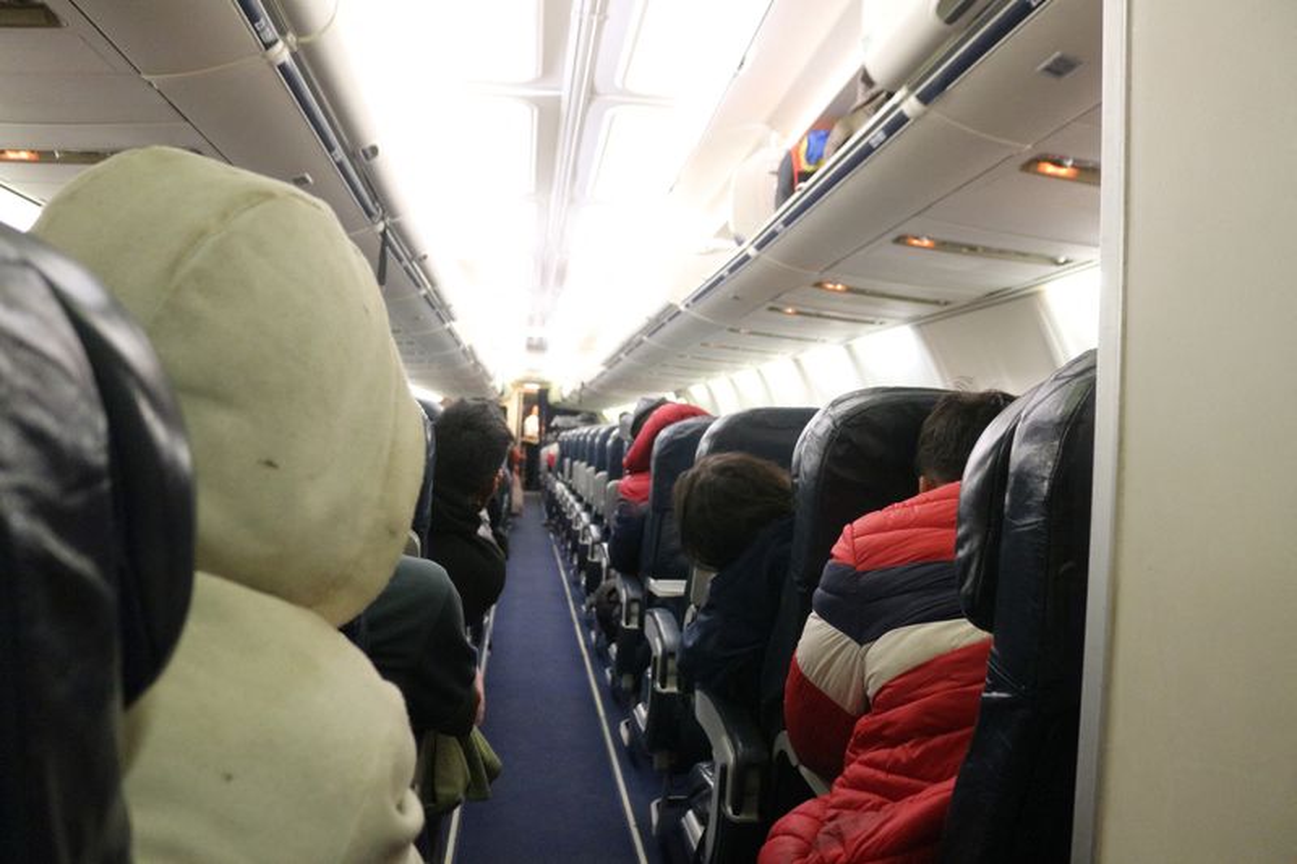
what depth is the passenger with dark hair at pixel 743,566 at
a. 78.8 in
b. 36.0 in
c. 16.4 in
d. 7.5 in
a
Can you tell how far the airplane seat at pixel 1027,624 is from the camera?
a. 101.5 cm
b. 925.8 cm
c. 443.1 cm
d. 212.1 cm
a
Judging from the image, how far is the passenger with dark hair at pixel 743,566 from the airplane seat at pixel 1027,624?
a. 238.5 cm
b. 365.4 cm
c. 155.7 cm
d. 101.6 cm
d
